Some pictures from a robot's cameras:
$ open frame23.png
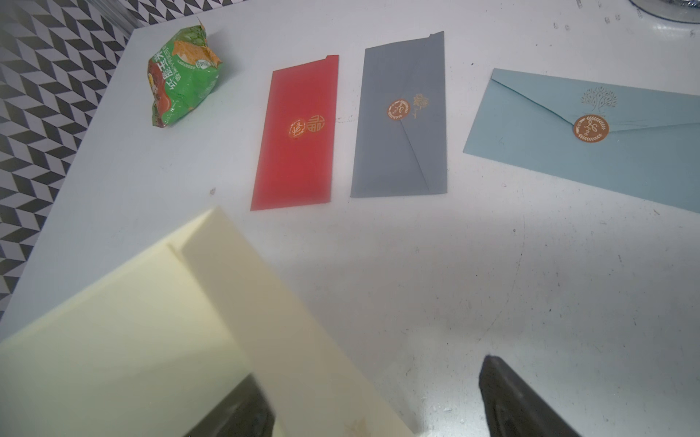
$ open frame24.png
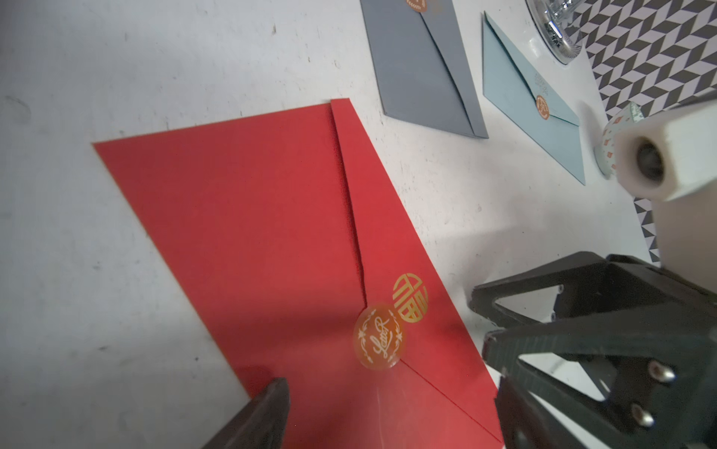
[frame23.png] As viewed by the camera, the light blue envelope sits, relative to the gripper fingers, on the right.
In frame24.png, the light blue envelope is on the right.
